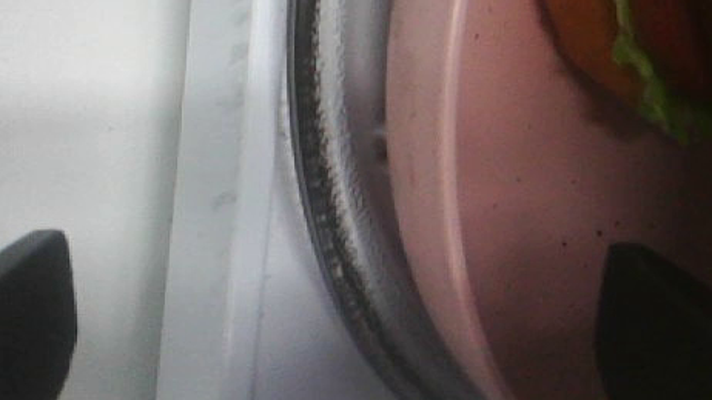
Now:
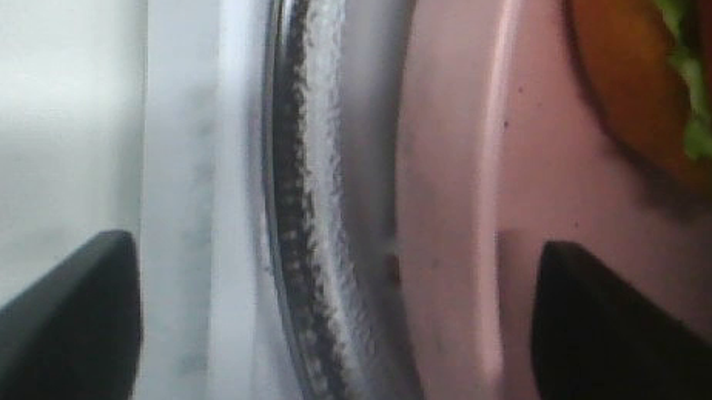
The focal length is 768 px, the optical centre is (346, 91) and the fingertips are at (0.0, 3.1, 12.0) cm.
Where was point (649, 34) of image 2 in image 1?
out of view
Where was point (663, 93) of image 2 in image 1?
[599, 12]
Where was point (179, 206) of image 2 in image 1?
[217, 80]
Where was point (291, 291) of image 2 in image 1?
[303, 145]
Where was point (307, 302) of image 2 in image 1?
[313, 154]
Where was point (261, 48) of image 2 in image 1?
out of view
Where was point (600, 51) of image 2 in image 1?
out of view
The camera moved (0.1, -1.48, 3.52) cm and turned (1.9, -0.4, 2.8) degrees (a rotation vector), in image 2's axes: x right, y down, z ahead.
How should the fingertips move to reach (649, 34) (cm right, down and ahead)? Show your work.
Match in image 1: out of view, so can't triangulate
Estimated depth ≈ 13.3 cm
Right of the camera = (x - centre x) * depth / focal length = (649 - 346) * 13.3 / 768 = 5.2 cm
Down from the camera = (y - centre y) * depth / focal length = (34 - 91) * 13.3 / 768 = -1.0 cm
From the fingertips = (right, down, depth) - fingertips = (5.2, -1.0, 13.3) - (0.0, 3.1, 12.0) = (5.2, -4.1, 1.3) cm
If I closed now, would that point be between the fingertips? no
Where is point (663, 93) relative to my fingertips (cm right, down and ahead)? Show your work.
Match in image 1: (599, 12)
Lens distortion: small
Without the rotation = (599, 12) rotated by (-1.9, 0.4, -2.8) degrees = (601, 25)
Disparity in y = 25 - 93 = -68 px
Pixels from centre = 25 - 91 = -66 px
Depth = (focal length * move down - pixels from centre * move ahead) / disparity = (768 * (-1.48) - (-66) * 3.52) / (-68) = (-1136.64 - (-232.32)) / (-68) = -904.32 / (-68) = 13.3 cm
Right of the camera = (x - centre x) * depth / focal length = (663 - 346) * 13.3 / 768 = 5.5 cm
Down from the camera = (y - centre y) * depth / focal length = (93 - 91) * 13.3 / 768 = 0.0 cm
From the fingertips = (right, down, depth) - fingertips = (5.5, 0.0, 13.3) - (0.0, 3.1, 12.0) = (5.5, -3.1, 1.3) cm
If I closed now, would that point be between the fingertips? no
